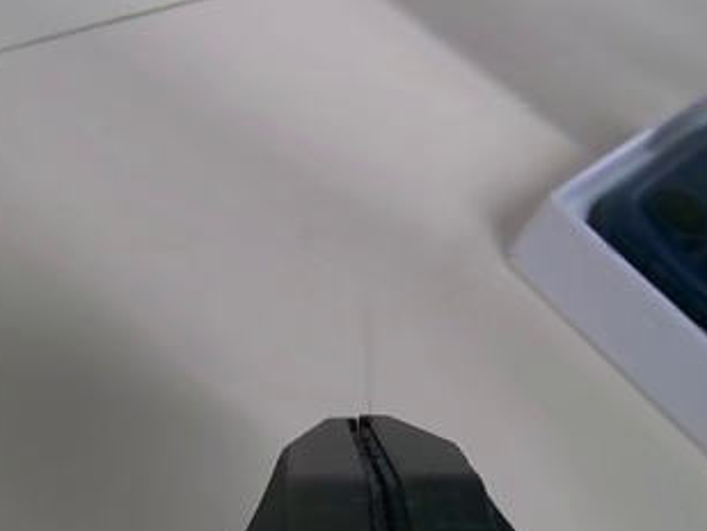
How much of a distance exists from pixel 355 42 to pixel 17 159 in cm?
8.9

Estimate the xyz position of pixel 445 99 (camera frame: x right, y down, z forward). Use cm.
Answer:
(2.1, -3.9, 22.0)

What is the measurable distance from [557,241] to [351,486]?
0.420 ft

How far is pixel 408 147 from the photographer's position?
0.205m

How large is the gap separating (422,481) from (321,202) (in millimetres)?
115

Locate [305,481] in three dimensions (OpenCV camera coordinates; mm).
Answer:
(-4, 18, 76)

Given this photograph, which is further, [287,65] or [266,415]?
[287,65]

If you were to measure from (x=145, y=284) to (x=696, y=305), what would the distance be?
0.108 meters

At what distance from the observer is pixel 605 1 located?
0.270 meters

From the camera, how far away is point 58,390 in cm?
14.1

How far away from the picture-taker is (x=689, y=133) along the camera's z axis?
23.1 centimetres

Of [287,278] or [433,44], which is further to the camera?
[433,44]

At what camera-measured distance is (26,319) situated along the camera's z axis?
5.80 inches

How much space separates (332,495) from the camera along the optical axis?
0.074 meters

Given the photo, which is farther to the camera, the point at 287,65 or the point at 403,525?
the point at 287,65

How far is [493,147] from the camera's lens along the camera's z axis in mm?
215

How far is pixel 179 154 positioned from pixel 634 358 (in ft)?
0.329

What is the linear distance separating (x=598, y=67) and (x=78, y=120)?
139 mm

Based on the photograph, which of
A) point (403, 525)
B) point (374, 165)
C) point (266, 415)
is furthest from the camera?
point (374, 165)

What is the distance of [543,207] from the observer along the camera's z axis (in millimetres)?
196

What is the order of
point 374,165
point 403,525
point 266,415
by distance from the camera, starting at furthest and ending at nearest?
point 374,165
point 266,415
point 403,525

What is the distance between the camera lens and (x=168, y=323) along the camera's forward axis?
0.156 m

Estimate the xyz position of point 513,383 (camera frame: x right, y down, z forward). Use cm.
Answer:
(3.0, 2.3, 17.5)
